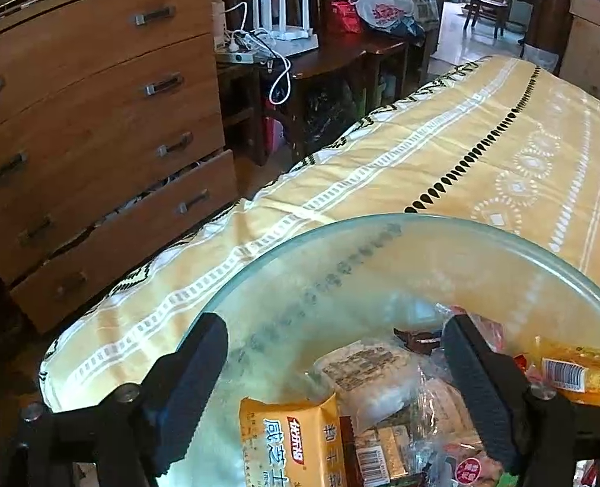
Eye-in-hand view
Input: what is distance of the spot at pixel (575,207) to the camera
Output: Roughly 0.459 m.
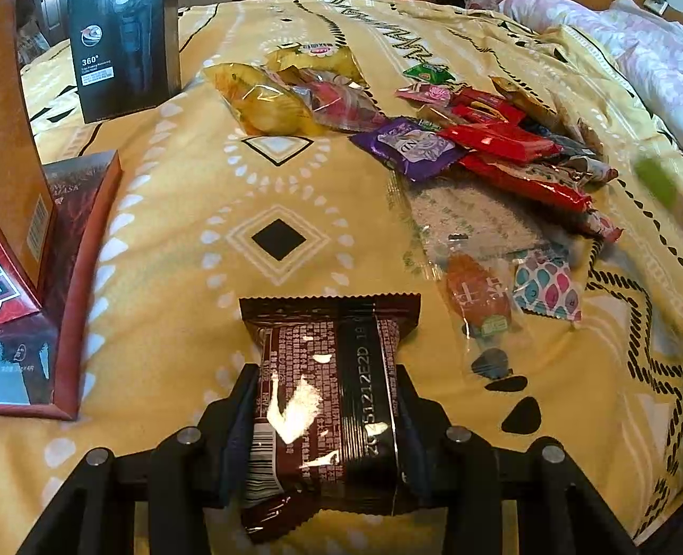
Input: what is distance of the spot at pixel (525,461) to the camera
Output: Roughly 0.064 m.
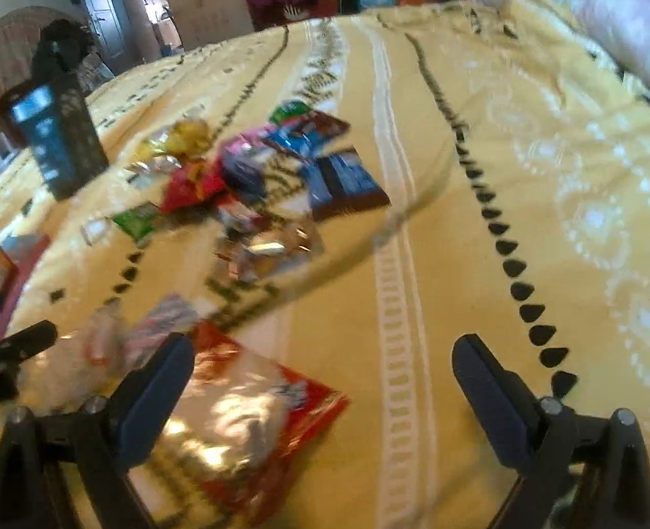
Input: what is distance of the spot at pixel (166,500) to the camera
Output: Roughly 0.116 m.
